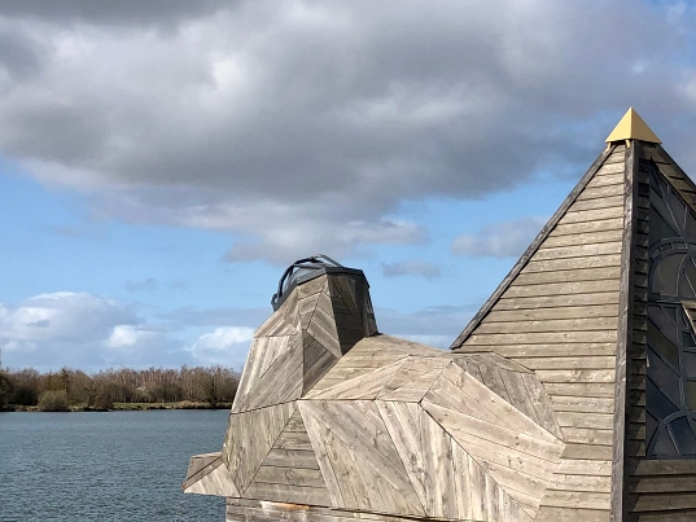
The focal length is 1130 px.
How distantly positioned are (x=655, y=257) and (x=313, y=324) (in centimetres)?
549

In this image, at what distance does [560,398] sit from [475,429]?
3.75 feet

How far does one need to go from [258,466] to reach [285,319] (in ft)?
8.23

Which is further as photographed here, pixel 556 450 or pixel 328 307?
pixel 328 307

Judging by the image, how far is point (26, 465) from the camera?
49.3 metres

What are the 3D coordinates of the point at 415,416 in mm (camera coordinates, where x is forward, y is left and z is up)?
(14777, -881, -2030)

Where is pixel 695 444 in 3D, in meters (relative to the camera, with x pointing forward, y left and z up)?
(13.77, -4.24, -2.25)

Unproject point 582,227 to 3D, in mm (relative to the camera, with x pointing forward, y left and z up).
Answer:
(15594, -3243, 462)

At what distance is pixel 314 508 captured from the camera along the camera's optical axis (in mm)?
16105

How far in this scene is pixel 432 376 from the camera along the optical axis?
1532cm

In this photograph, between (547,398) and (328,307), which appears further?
(328,307)

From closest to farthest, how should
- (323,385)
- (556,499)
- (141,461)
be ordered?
(556,499)
(323,385)
(141,461)

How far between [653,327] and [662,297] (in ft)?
2.07

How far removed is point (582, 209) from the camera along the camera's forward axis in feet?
51.8

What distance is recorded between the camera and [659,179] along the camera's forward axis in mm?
15972

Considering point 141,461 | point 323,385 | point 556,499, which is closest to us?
point 556,499

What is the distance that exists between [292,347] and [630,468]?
6.37 meters

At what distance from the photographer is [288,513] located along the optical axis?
1643 cm

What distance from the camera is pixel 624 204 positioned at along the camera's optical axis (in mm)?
15238

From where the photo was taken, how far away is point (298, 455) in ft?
54.4

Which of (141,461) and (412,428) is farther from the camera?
(141,461)

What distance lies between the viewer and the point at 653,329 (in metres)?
14.4

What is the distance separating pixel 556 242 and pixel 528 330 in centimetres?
137
